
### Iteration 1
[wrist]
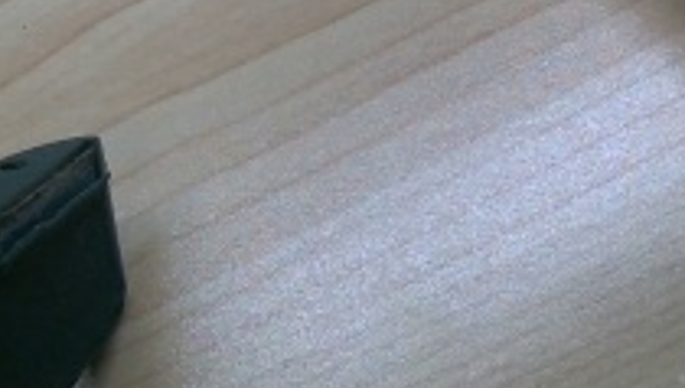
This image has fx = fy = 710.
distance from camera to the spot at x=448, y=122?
10.8 cm.
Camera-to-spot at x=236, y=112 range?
11.1 cm.

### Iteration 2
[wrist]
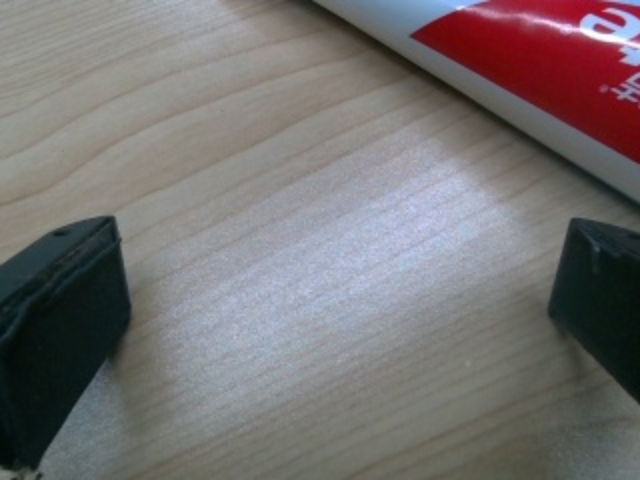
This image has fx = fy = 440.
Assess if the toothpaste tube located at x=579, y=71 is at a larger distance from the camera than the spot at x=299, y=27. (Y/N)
N.
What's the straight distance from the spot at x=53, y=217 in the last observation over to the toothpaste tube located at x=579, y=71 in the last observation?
12.7 cm.
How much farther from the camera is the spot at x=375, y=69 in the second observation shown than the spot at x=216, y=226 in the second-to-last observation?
2.1 cm.

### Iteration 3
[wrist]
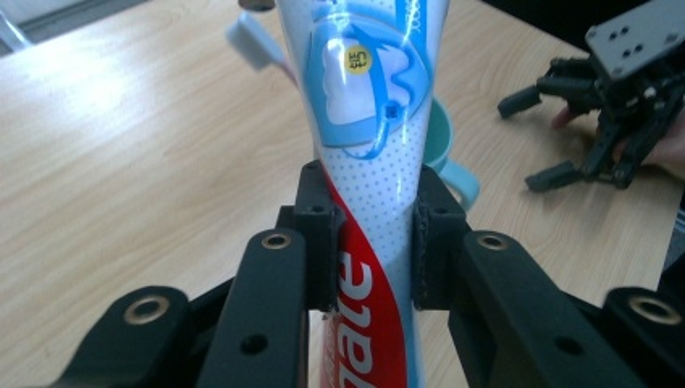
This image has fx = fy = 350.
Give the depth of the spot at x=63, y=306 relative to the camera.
23.2 cm.
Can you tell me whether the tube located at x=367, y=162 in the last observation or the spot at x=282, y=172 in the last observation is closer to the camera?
The tube located at x=367, y=162 in the last observation.

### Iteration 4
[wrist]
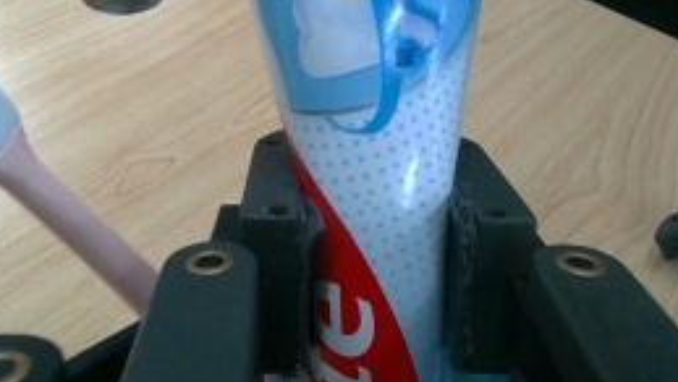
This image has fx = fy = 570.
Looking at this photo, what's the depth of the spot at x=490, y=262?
7.9 cm.

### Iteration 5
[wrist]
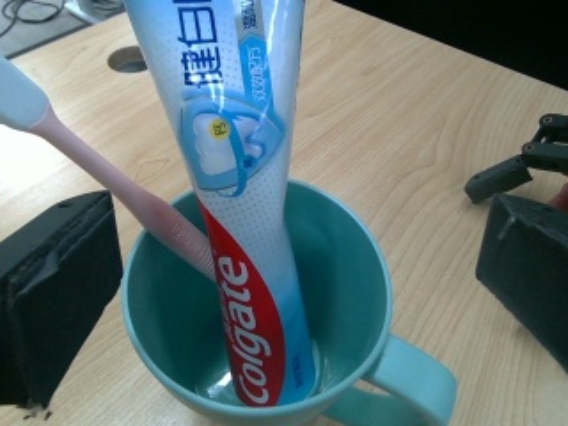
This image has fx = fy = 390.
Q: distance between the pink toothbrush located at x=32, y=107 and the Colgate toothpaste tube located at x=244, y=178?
5.6 cm.
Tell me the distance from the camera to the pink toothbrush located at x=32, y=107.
9.5 cm.
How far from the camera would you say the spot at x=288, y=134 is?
11.2 cm.
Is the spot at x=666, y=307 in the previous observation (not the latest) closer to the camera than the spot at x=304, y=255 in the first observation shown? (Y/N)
N.
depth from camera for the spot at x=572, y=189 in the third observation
33.7 cm.
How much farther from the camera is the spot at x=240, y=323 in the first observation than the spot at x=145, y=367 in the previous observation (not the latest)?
4.3 cm.
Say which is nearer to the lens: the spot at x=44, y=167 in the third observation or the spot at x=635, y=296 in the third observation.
The spot at x=635, y=296 in the third observation.
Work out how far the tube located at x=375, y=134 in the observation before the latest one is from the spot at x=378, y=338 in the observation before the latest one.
3.0 cm.
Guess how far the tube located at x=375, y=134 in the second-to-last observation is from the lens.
8.0 cm.
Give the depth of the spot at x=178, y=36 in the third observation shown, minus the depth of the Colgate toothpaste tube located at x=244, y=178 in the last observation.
28.5 cm.
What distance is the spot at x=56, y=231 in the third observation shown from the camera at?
25.8 cm.
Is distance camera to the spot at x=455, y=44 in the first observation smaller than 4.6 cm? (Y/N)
N.
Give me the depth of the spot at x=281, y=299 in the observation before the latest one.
8.0 cm.
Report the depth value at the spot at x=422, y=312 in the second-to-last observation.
8.6 cm.
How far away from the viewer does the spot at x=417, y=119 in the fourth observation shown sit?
8.1 cm.
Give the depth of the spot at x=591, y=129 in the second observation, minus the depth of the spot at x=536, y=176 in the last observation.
-21.2 cm.
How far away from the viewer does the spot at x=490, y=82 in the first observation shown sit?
10.9 cm.
